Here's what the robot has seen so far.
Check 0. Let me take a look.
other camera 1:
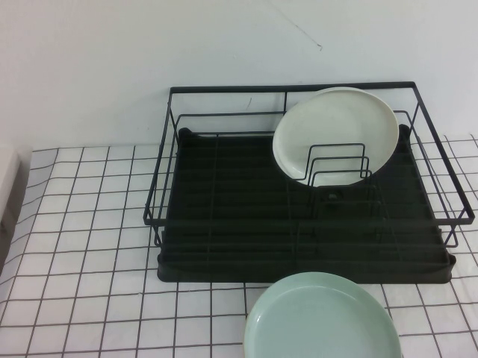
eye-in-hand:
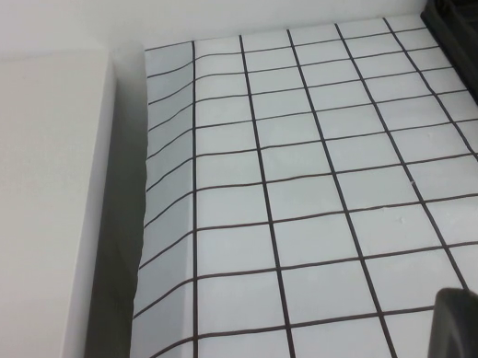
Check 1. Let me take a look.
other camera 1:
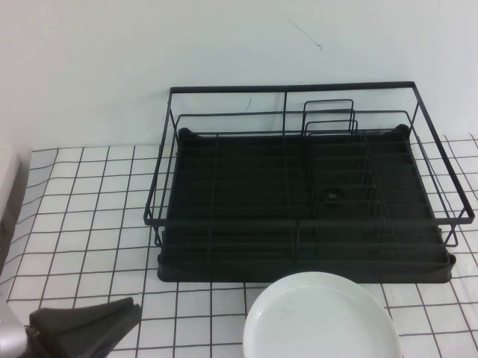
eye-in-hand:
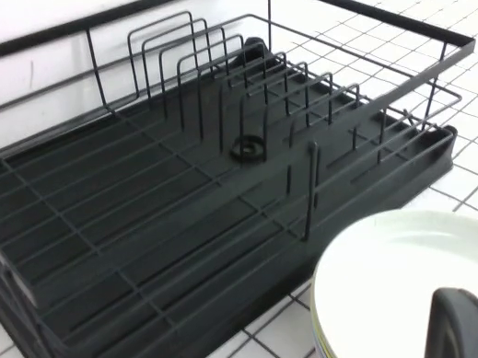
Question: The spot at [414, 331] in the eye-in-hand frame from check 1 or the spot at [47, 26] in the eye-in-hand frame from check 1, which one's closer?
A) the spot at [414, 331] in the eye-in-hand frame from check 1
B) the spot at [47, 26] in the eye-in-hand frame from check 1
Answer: A

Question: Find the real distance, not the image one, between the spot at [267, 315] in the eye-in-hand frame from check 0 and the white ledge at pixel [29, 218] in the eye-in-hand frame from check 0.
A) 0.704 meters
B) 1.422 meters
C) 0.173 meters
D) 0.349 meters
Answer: C

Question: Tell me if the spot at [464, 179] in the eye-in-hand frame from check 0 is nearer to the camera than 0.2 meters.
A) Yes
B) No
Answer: B

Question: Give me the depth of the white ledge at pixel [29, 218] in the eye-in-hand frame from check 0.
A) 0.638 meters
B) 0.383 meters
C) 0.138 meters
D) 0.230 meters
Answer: B

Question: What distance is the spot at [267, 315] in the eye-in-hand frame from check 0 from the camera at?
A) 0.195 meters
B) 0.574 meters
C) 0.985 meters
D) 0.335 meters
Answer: D

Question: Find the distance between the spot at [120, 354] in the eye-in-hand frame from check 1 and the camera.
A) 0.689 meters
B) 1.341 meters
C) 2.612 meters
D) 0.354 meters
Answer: D

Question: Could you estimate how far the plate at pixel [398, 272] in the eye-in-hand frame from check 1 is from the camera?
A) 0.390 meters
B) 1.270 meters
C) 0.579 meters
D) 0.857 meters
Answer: A

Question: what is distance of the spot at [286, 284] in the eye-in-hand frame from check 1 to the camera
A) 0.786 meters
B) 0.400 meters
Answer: B

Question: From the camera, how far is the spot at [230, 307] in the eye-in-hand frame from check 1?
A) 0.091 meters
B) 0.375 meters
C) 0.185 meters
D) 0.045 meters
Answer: B

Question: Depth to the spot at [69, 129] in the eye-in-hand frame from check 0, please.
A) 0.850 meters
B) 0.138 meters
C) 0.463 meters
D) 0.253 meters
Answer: C

